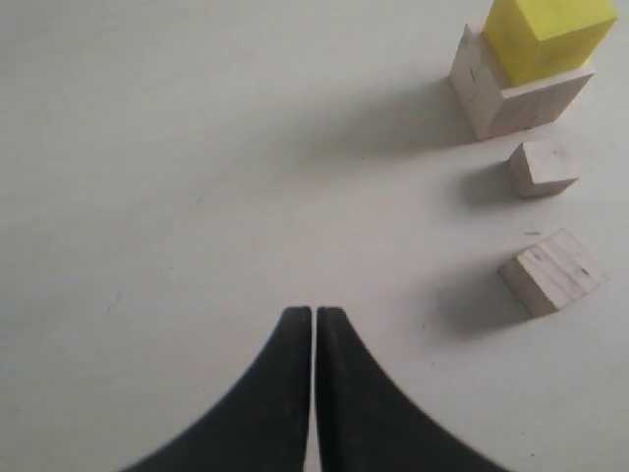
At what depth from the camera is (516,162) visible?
0.44 metres

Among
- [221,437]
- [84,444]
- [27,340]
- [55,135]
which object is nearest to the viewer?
[221,437]

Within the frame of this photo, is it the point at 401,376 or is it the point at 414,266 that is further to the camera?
the point at 414,266

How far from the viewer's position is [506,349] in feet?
1.31

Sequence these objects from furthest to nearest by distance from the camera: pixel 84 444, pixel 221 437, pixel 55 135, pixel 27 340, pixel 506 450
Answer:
pixel 55 135, pixel 27 340, pixel 84 444, pixel 506 450, pixel 221 437

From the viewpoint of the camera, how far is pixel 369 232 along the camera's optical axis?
44.1 centimetres

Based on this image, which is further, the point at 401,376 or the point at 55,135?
the point at 55,135

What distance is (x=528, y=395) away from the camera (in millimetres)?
388

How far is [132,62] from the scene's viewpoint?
52.6cm

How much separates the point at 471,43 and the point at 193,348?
355 millimetres

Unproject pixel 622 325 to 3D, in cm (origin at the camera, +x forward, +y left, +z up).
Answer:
(40.0, -25.3, -9.2)

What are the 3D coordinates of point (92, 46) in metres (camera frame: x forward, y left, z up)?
(0.538, 0.242, 0.184)

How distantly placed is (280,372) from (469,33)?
0.40 metres

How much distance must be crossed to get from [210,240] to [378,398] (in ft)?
1.27

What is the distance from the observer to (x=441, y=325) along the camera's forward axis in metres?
0.41

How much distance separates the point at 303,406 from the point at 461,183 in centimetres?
39.6

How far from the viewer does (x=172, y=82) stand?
51.4 cm

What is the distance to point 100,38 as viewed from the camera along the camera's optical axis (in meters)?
0.54

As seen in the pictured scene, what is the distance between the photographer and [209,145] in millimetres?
485

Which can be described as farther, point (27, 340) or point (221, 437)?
point (27, 340)

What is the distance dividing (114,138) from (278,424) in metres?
0.48

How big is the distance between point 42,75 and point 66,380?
1.060 feet

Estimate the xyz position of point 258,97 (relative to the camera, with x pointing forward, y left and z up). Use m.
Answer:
(0.499, 0.055, 0.120)
